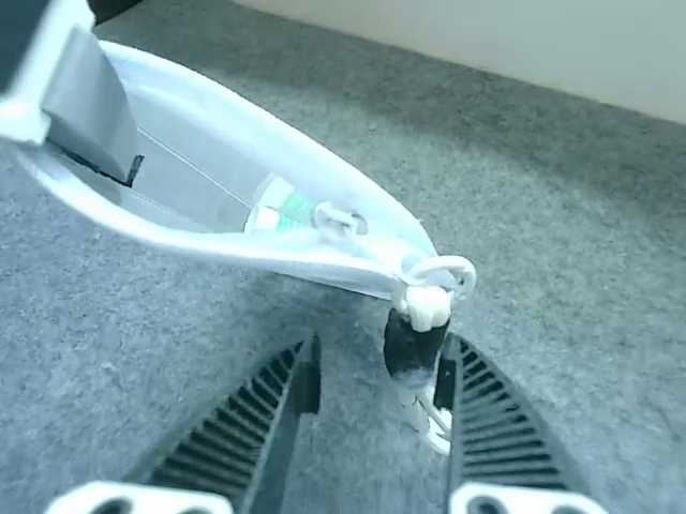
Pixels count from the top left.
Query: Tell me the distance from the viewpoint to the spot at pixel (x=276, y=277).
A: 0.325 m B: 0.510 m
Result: A
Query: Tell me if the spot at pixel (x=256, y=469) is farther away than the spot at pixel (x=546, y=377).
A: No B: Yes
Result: A
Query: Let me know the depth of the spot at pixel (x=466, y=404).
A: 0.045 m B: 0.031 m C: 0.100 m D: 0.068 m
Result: C
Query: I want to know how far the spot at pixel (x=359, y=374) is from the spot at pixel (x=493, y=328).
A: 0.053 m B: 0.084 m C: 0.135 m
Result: B
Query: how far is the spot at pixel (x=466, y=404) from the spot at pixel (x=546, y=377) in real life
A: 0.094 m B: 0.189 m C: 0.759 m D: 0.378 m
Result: B
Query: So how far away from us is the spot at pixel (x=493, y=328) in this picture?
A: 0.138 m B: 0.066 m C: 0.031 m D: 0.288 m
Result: D
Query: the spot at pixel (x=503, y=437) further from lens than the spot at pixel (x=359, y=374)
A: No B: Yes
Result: A
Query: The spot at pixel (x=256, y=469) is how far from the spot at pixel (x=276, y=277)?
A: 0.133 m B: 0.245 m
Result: B
